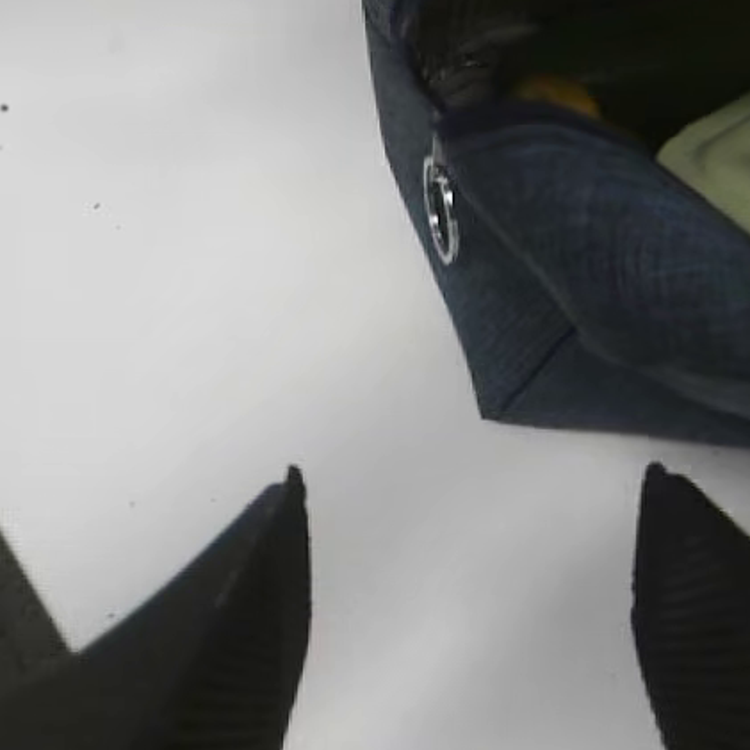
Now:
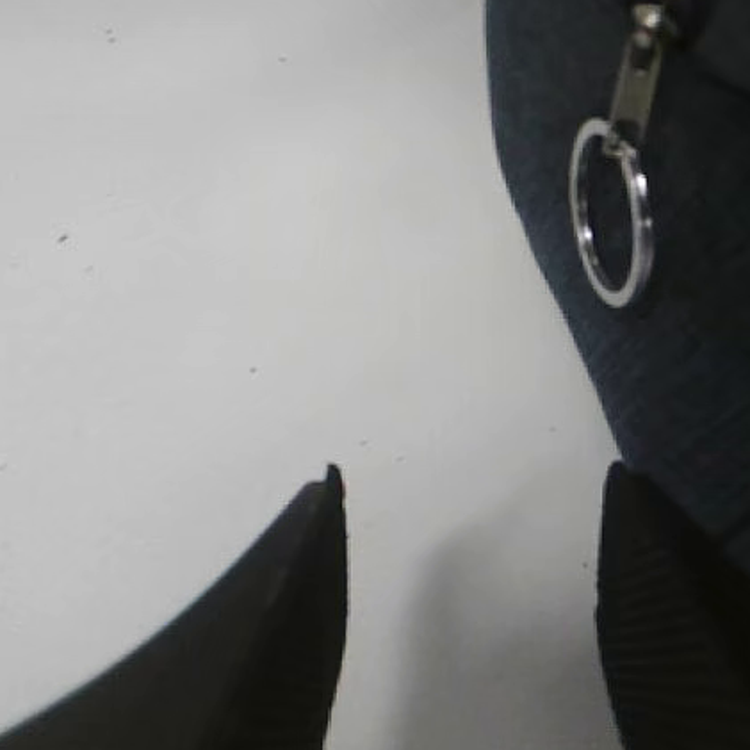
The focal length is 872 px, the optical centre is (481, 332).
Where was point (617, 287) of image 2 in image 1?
[445, 253]
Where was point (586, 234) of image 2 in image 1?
[434, 219]
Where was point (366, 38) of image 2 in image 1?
[300, 47]
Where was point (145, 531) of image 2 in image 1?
[161, 405]
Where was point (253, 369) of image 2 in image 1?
[226, 301]
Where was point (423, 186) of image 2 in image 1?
[341, 169]
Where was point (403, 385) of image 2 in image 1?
[326, 311]
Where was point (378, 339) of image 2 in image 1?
[310, 280]
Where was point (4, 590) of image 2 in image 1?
[73, 442]
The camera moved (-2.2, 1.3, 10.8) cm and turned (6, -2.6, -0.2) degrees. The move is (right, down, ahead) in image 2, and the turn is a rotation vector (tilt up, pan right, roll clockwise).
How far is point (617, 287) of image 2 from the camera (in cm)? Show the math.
Match in image 1: (445, 253)
Lens distortion: small
With the camera's turn undone = (445, 253) rotated by (-6, 2.6, 0.2) degrees = (485, 345)
Shift in x = 485 - 617 = -132 px
Pixels from centre = 485 - 481 = 4 px
Depth = (focal length * move right - pixels from centre * move ahead) / shift = (872 * (-2.2) - 4 * 10.8) / (-132) = (-1918.4 - 43.2) / (-132) = -1961.6 / (-132) = 14.9 cm
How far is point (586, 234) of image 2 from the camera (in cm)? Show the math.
Match in image 1: (434, 219)
Lens distortion: small
With the camera's turn undone = (434, 219) rotated by (-6, 2.6, 0.2) degrees = (474, 311)
Shift in x = 474 - 586 = -112 px
Pixels from centre = 474 - 481 = -7 px
Depth = (focal length * move right - pixels from centre * move ahead) / shift = (872 * (-2.2) - (-7) * 10.8) / (-112) = (-1918.4 - (-75.6)) / (-112) = -1842.8 / (-112) = 16.5 cm
